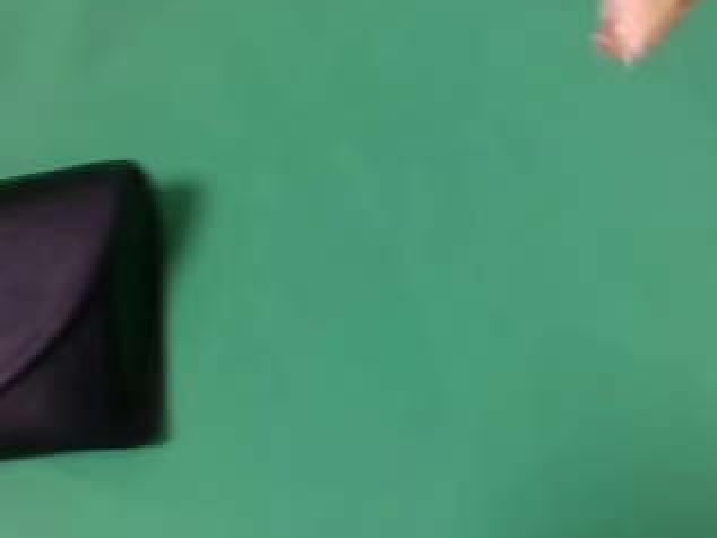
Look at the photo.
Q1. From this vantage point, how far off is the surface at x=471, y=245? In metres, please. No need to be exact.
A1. Roughly 0.30 m.

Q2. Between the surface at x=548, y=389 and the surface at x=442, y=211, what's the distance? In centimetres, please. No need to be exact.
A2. Roughly 5 cm.

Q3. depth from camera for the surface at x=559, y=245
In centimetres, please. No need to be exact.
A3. Roughly 30 cm.

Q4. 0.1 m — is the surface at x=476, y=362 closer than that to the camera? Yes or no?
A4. No.

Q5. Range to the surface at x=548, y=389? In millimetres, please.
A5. Roughly 288 mm.

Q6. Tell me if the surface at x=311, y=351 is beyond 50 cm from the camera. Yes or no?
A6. No.

